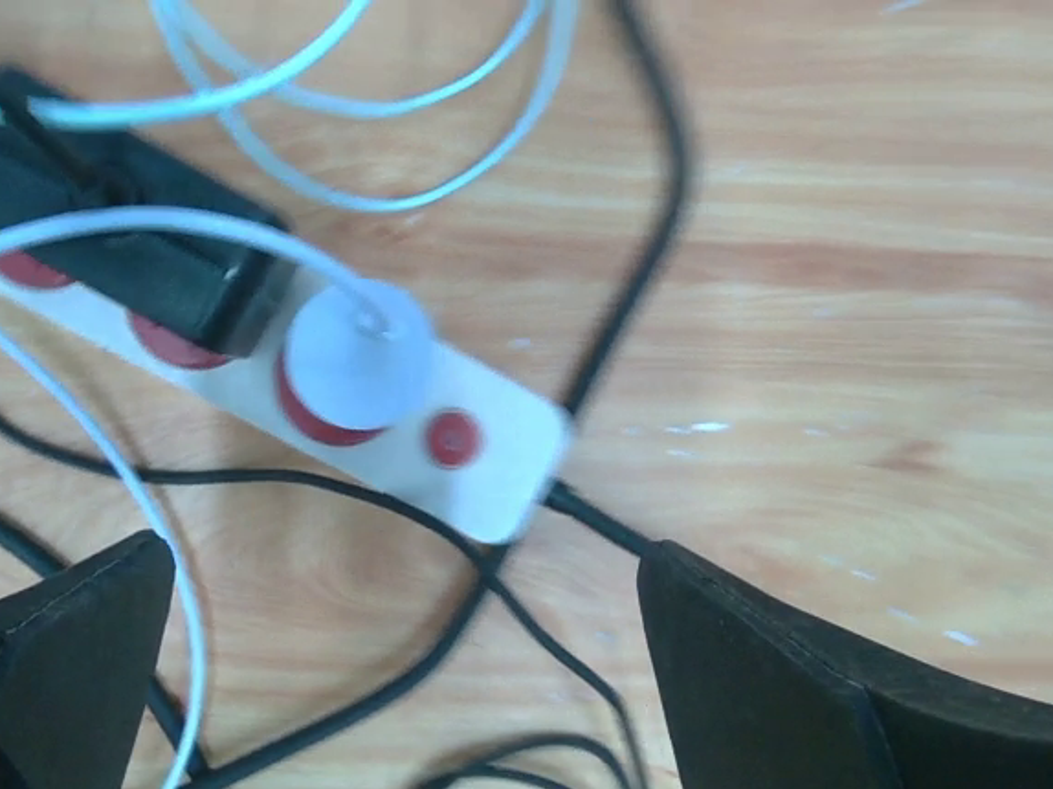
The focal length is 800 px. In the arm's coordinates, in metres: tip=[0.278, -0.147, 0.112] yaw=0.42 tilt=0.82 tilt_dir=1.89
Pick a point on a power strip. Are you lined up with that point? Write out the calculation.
Power strip: at (465, 459)
Spot straight below the gripper: (382, 496)
Gap right in the image ≈ 0.023 m
Gap up in the image ≈ 0.010 m
Image right, in the arm's axes = (cos(yaw), sin(yaw)) = (cos(0.42), sin(0.42)) = (0.913, 0.408)
Image up, in the arm's axes = (-sin(yaw), cos(yaw)) = (-0.408, 0.913)
Move = gap right × image right + gap up × image up = 0.023 × (0.913, 0.408) + 0.010 × (-0.408, 0.913) = (0.017, 0.019) m
Target = tip + move = (0.278, -0.147) + (0.017, 0.019) = (0.295, -0.128) m
Length of the move = √(0.017² + 0.019²) = 0.025 m
Lined up (within 0.02 m)? 0.025 ≥ 0.02, so no
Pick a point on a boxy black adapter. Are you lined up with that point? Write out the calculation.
Boxy black adapter: at (206, 285)
Spot straight below the gripper: (382, 496)
Gap right in the image ≈ -0.043 m
Gap up in the image ≈ 0.052 m
Image right, in the arm's axes = (cos(yaw), sin(yaw)) = (cos(0.42), sin(0.42)) = (0.913, 0.408)
Image up, in the arm's axes = (-sin(yaw), cos(yaw)) = (-0.408, 0.913)
Move = gap right × image right + gap up × image up = -0.043 × (0.913, 0.408) + 0.052 × (-0.408, 0.913) = (-0.060, 0.030) m
Target = tip + move = (0.278, -0.147) + (-0.060, 0.030) = (0.218, -0.117) m
Length of the move = √((-0.060)² + 0.030²) = 0.067 m
Lined up (within 0.02 m)? 0.067 ≥ 0.02, so no
